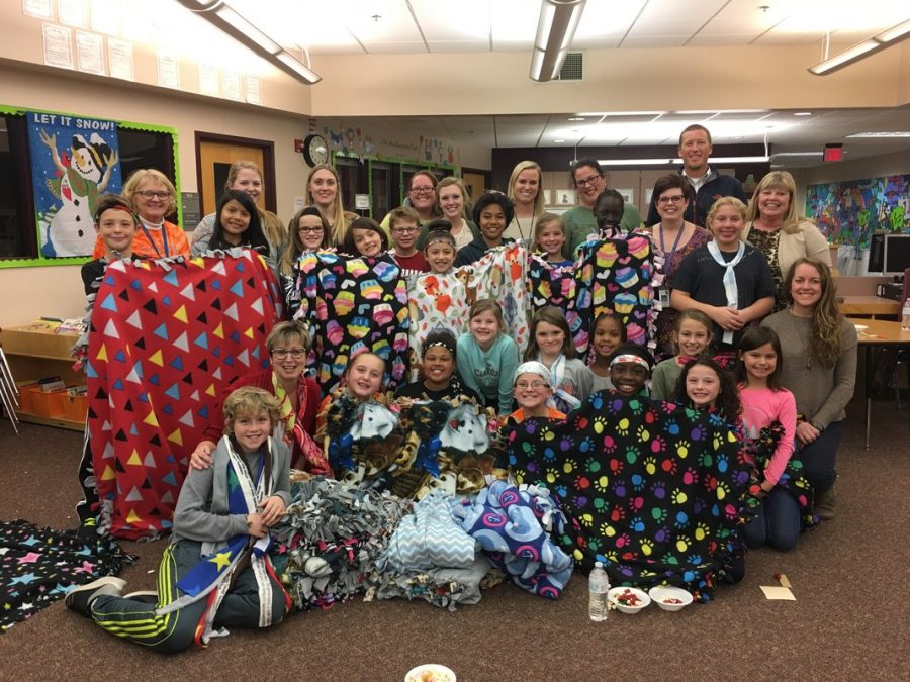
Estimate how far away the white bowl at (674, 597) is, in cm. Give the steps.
Endpoints: (648, 595), (693, 597)
Real size ≈ 16.9 cm
Size in the image = √((693 − 648)² + (597 − 595)²) = 45 px
Focal length ≈ 670 px
Distance from the camera = focal length × real size ÷ size in the image = 670 × 16.9 ÷ 45 = 251.6 cm
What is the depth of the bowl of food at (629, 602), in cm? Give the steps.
Endpoints: (607, 598), (651, 603)
Real size ≈ 16.4 cm
Size in the image = √((651 − 607)² + (603 − 598)²) = 44 px
Distance from the camera = focal length × real size ÷ size in the image = 670 × 16.4 ÷ 44 = 249.7 cm
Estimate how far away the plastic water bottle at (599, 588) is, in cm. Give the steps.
Endpoints: (599, 561), (599, 622)
Real size ≈ 22.6 cm
Size in the image = 622 − 561 = 61 px
Distance from the camera = focal length × real size ÷ size in the image = 670 × 22.6 ÷ 61 = 248.2 cm
